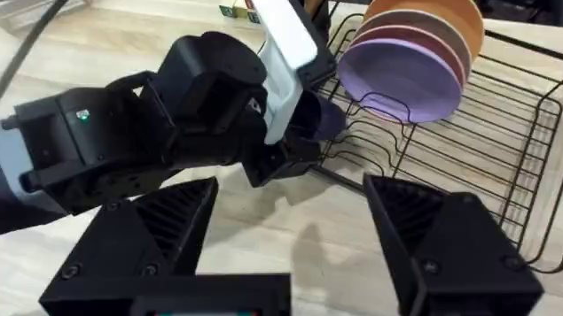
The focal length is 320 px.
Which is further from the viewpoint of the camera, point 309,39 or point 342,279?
point 342,279

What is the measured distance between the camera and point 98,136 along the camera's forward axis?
0.725 feet

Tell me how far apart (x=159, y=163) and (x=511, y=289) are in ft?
0.753

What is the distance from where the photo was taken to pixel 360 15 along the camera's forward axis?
57.9 centimetres

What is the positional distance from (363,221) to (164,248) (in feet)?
1.365

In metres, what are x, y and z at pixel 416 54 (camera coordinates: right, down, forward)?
(0.175, -0.135, 0.416)

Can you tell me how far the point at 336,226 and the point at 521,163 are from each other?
0.992ft

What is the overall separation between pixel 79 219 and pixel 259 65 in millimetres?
477

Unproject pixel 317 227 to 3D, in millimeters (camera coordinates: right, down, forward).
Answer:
(57, 110, 508)

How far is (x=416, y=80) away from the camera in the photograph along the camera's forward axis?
46.1 cm

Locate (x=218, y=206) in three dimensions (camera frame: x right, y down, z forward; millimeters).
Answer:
(-103, 80, 535)

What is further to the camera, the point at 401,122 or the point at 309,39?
the point at 401,122

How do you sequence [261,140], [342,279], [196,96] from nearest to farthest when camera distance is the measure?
[196,96] → [261,140] → [342,279]

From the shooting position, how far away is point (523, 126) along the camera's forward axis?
517 mm

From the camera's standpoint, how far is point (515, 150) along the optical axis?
506mm

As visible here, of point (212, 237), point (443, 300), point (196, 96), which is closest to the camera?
point (443, 300)

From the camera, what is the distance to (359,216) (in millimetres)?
506

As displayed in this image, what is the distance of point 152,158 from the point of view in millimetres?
251

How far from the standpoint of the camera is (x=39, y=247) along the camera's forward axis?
21.65 inches

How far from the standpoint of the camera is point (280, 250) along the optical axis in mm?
505

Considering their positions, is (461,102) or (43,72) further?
(43,72)

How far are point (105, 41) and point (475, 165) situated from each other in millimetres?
730

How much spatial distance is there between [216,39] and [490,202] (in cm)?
46.9
